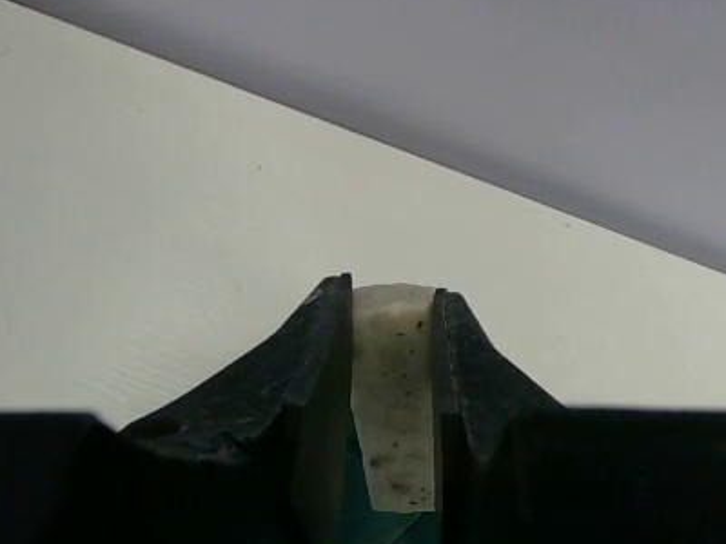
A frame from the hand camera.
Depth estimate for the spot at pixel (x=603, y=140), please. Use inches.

11.4

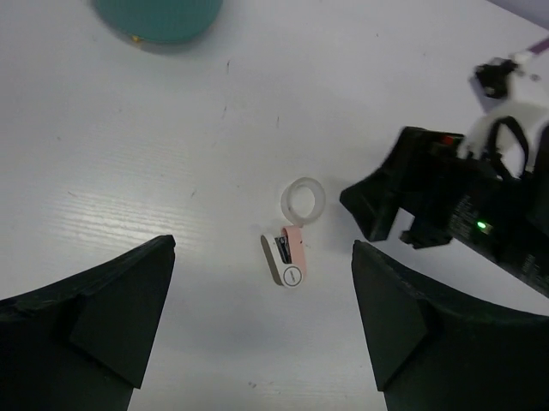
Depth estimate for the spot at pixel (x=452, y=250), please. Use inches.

17.9

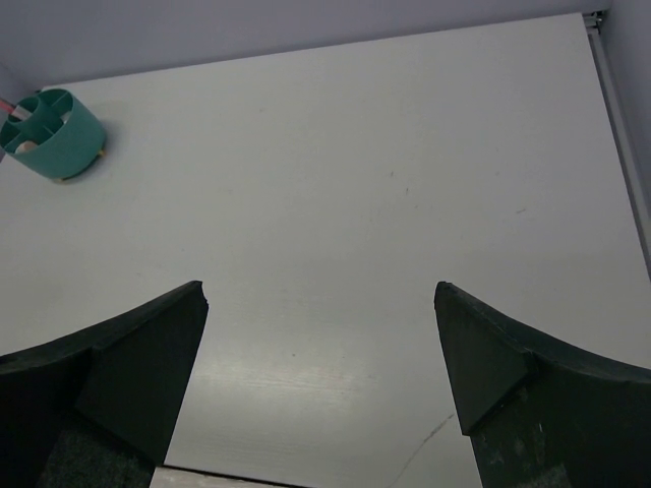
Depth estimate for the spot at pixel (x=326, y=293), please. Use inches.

20.3

